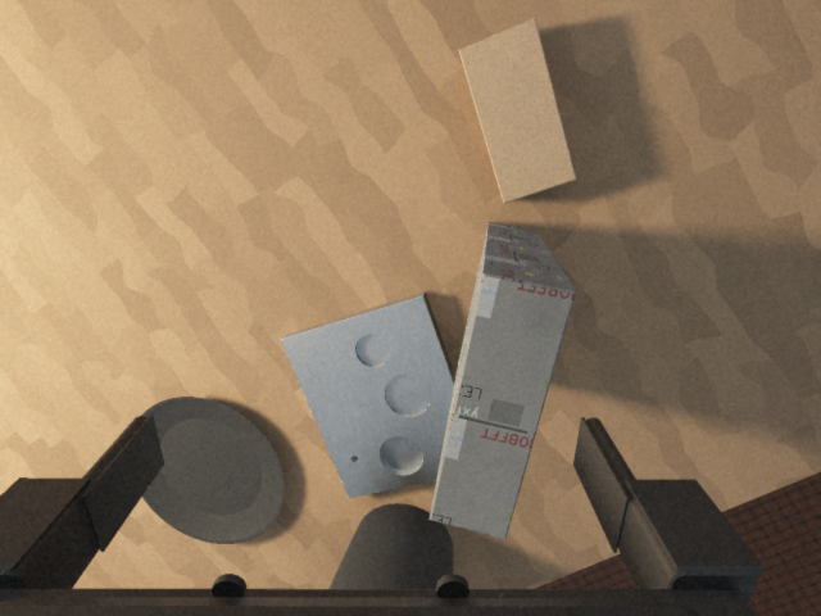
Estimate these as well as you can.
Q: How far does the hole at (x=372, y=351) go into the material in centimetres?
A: 0.4
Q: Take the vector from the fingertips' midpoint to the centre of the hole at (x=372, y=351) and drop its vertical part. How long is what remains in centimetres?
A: 8.4
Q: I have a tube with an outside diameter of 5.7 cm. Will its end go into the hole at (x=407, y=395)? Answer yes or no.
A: No
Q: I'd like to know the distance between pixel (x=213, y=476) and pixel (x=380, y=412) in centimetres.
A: 17.9
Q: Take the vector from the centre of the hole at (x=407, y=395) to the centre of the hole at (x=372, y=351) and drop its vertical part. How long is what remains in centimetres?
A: 4.3
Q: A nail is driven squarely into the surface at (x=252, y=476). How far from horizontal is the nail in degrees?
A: 90
